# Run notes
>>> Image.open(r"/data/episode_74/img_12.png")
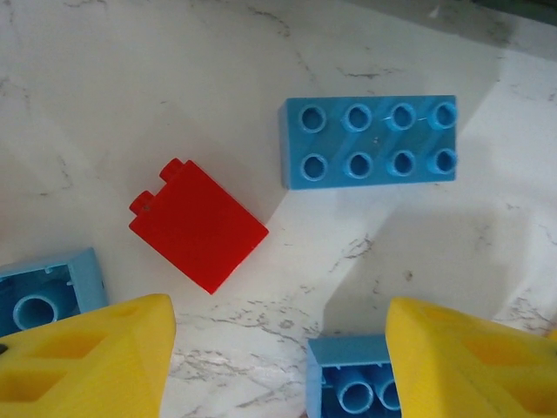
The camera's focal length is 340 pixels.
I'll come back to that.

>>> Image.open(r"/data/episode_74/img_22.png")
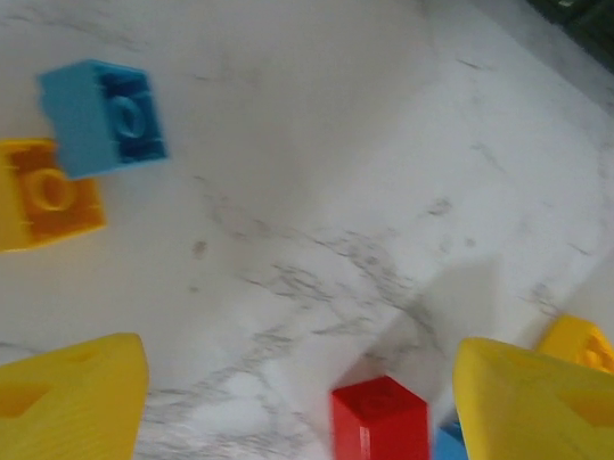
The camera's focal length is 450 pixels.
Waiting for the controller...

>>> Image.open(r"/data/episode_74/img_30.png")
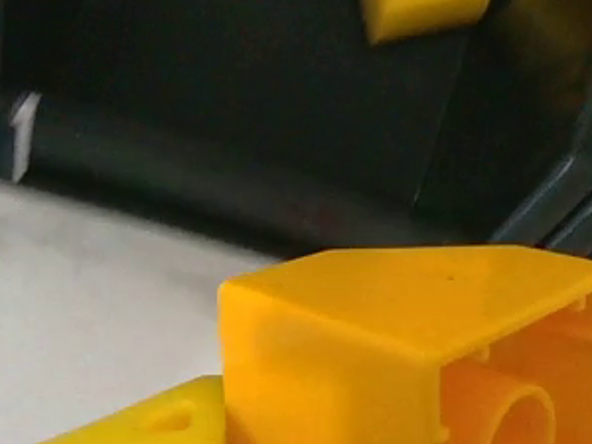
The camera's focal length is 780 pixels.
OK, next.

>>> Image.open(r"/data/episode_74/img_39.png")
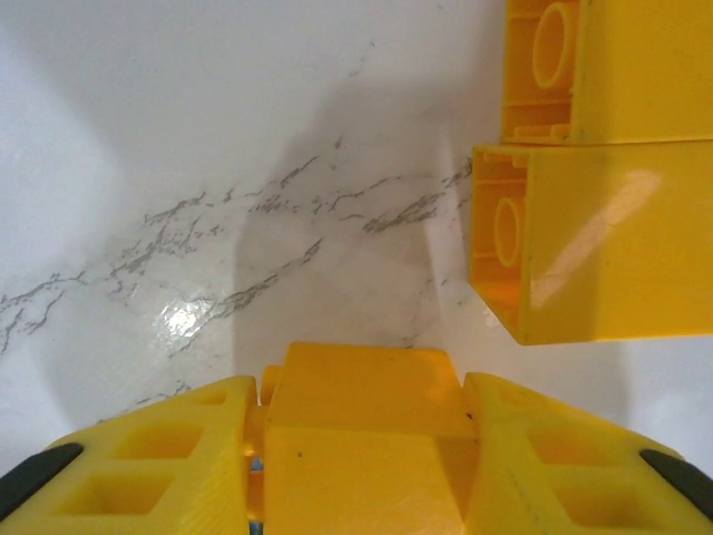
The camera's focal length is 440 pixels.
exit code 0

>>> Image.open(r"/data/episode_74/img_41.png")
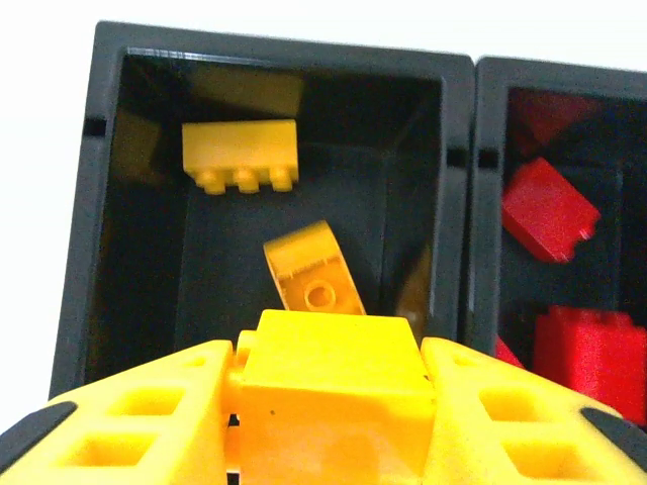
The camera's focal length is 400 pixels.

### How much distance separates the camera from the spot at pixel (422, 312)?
127 mm

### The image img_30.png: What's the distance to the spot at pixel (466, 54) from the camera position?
212 mm

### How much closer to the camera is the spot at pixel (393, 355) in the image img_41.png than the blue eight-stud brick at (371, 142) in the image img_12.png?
37 mm

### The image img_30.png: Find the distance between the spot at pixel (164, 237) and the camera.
207 mm

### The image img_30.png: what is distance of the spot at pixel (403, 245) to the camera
174 mm

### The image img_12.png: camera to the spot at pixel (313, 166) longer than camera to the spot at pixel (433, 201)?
no

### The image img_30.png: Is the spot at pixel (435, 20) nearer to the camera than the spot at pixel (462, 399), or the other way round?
the spot at pixel (462, 399)

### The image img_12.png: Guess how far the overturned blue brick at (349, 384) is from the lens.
126 mm

